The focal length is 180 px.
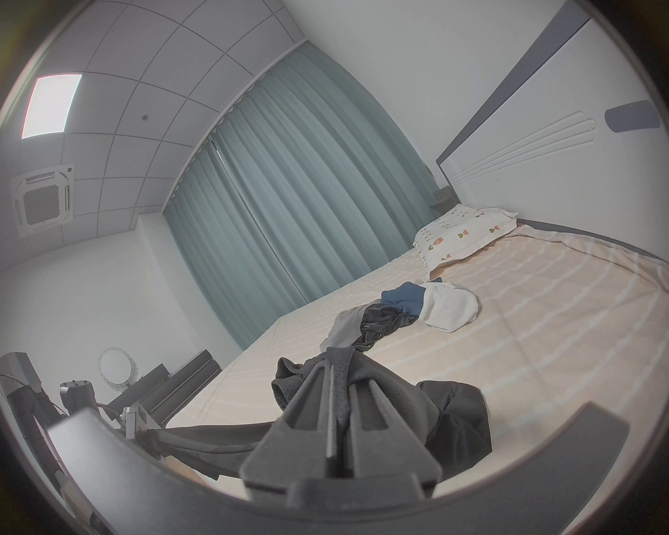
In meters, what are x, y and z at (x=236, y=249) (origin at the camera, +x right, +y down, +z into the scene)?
(-1.194, -0.220, 2.050)

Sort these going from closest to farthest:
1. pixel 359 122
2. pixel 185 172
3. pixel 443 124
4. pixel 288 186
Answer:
pixel 443 124 → pixel 359 122 → pixel 288 186 → pixel 185 172

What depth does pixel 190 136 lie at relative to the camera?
5.127ft

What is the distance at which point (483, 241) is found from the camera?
0.566 m

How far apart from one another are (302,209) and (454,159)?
1343 millimetres

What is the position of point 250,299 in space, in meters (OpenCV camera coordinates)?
(-1.080, 0.405, 2.209)

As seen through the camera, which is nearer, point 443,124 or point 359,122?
point 443,124

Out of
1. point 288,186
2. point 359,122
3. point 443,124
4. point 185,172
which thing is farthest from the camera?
point 185,172

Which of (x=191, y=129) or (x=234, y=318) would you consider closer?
(x=191, y=129)

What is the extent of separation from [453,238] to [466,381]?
1.907ft

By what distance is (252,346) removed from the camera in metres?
1.384

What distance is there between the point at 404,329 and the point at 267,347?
0.950 m

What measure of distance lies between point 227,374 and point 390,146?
7.141ft

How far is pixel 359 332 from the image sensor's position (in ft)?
1.762

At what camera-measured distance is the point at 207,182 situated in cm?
191.3

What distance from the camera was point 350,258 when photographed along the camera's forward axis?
1.726 metres

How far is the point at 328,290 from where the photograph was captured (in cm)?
186.9

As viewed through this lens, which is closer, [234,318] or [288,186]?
[288,186]

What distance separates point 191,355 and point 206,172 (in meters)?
2.617

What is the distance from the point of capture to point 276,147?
159.1 cm

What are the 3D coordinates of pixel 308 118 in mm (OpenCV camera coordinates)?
(-242, -1449, 1439)

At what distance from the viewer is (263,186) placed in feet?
5.712

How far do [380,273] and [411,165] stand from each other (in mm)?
1010
